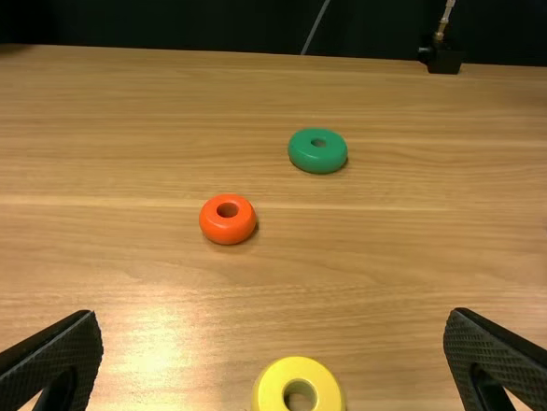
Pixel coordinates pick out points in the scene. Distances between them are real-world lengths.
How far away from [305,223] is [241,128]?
6.14 inches

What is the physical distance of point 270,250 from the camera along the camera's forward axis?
0.904ft

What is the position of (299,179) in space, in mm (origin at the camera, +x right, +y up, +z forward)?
(24, 24, 341)

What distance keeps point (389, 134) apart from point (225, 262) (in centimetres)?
25.1

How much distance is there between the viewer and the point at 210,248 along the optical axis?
273 millimetres

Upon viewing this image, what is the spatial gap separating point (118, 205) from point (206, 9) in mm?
385

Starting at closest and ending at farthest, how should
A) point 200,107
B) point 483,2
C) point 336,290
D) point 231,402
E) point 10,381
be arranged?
point 10,381 → point 231,402 → point 336,290 → point 200,107 → point 483,2

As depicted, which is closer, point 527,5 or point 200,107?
point 200,107

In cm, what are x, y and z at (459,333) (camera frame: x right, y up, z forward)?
(3.9, -2.7, 7.7)

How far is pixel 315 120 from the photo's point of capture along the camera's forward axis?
1.391ft

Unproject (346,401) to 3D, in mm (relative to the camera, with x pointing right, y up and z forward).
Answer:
(40, -107, 198)

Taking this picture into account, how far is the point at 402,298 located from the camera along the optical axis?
25.1cm

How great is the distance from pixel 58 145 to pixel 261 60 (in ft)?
1.04

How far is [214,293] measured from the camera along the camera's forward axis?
0.801 feet

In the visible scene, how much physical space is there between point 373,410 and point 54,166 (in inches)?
12.88

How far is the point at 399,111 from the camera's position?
0.45 metres

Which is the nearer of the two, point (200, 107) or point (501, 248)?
point (501, 248)

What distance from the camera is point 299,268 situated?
0.869ft

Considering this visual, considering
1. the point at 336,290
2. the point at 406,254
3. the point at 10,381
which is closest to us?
the point at 10,381

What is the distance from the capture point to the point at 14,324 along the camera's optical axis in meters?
0.22

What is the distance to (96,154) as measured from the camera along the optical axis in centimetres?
35.3

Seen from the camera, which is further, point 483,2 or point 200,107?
point 483,2

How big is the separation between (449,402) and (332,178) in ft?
0.66
